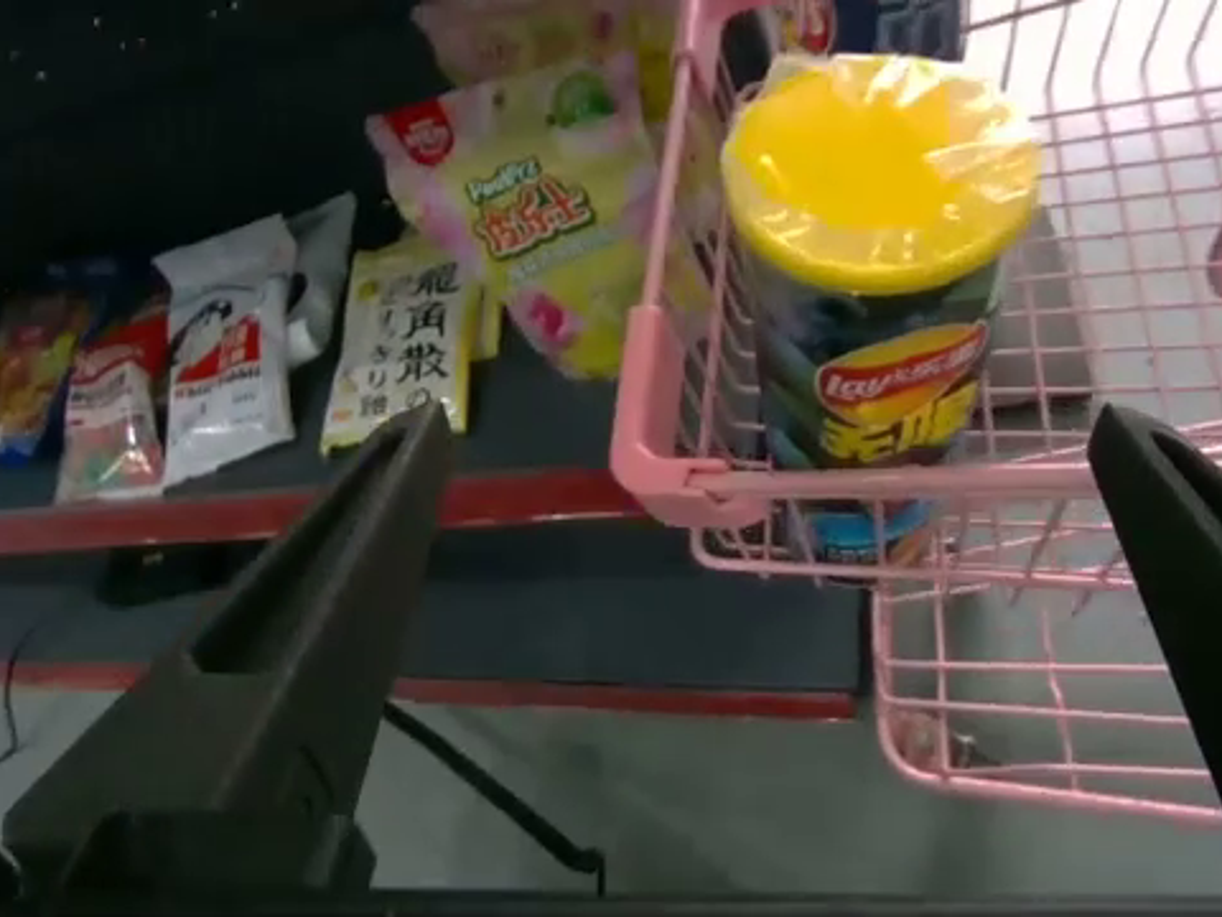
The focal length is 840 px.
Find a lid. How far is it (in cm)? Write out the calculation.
Position in the image: (884, 151)
Edges: (724, 175), (1037, 175)
Apparent span = 1037 - 724 = 313 px
Actual span ≈ 6.8 cm
Distance from the camera = focal length · actual span / apparent span = 840 · 6.8 / 313 = 18.2 cm
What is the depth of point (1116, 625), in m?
0.870
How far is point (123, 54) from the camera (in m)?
0.655
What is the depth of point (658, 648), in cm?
89.3
